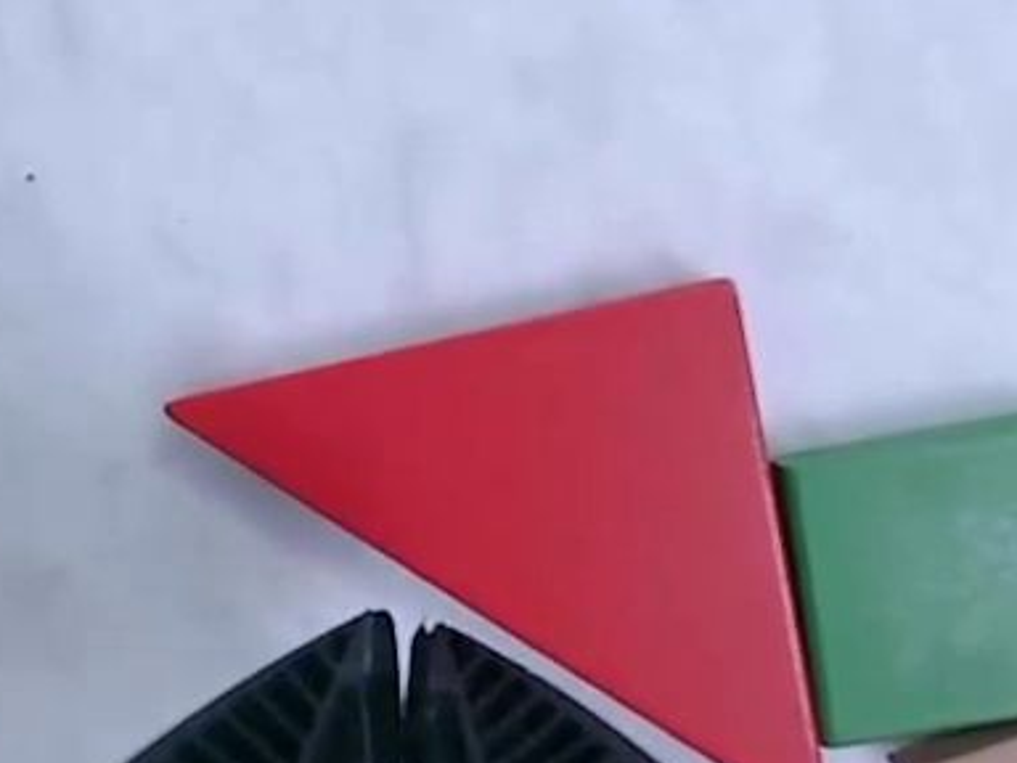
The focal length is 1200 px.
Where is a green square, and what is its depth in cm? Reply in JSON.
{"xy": [949, 573], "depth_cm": 15.0}
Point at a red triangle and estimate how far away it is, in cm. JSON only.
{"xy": [560, 509], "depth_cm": 15.2}
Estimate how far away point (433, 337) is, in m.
0.156
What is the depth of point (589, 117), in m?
0.151
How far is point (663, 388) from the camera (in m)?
0.149
